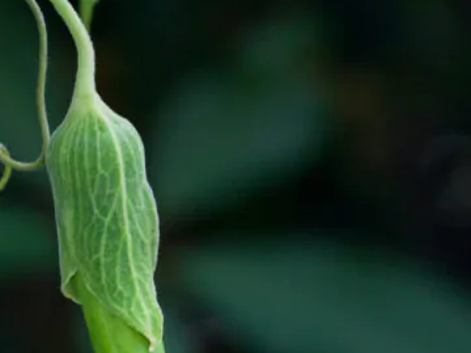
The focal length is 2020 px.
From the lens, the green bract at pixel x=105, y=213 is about 29 centimeters away.
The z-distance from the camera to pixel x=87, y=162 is 29 centimeters.
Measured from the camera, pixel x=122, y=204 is 29 centimeters away.
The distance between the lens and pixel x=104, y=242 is 29 centimeters.
